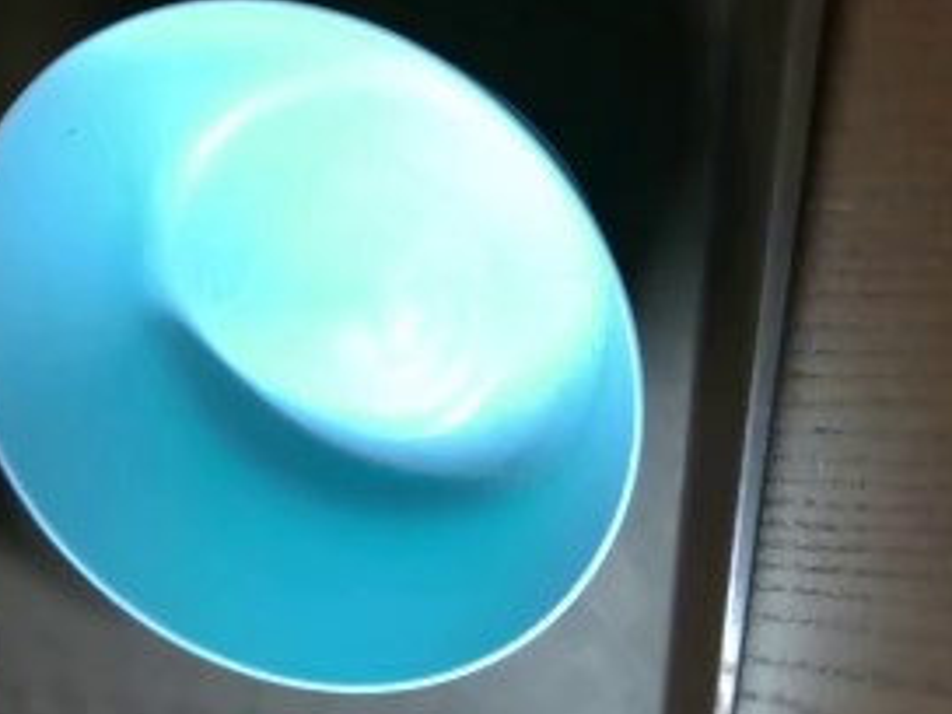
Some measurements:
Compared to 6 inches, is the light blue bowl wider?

No.

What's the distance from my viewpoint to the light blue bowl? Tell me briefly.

Seen from the camera, the light blue bowl lies at a depth of 9.0 inches.

